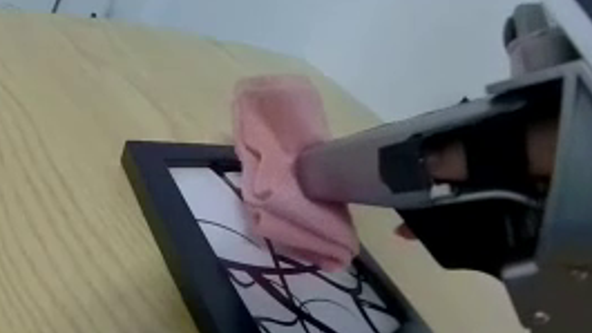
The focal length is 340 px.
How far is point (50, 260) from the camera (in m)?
0.11
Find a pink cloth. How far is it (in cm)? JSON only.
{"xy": [287, 179], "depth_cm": 16.8}
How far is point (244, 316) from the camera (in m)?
0.12
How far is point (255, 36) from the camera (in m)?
0.66
